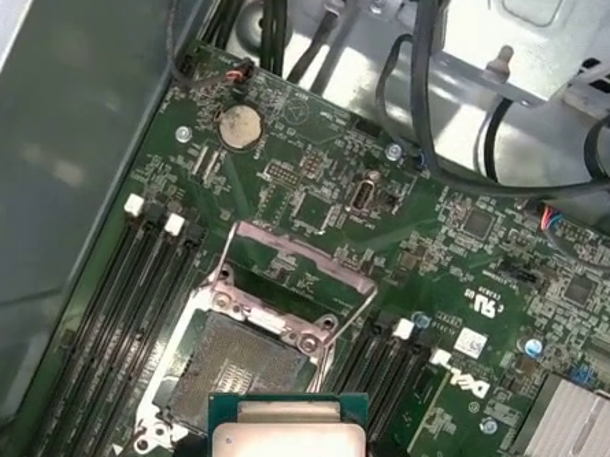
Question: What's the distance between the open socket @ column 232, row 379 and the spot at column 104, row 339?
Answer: 6.7 cm

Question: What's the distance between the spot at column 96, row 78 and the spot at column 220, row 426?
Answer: 12.5 cm

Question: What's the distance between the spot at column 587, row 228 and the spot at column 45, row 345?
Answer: 27.5 cm

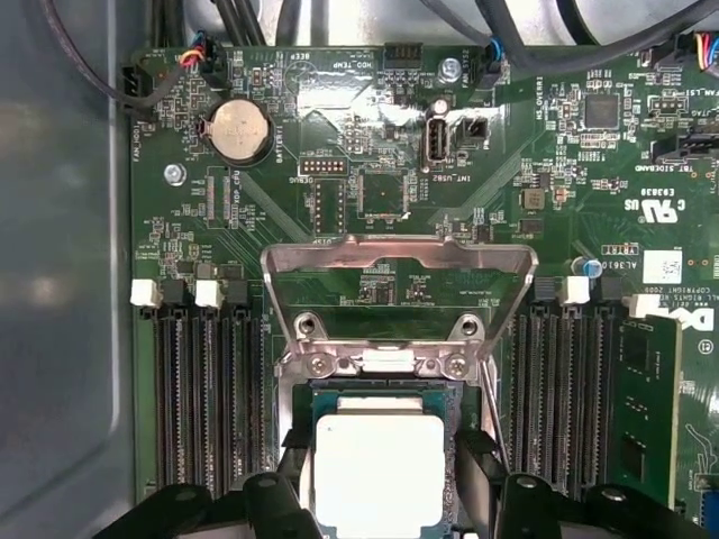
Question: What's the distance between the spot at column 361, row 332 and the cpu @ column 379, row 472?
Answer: 4.7 cm

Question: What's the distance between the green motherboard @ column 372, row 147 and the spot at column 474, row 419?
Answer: 10.2 cm

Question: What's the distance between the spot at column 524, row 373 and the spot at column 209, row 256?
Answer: 11.9 cm

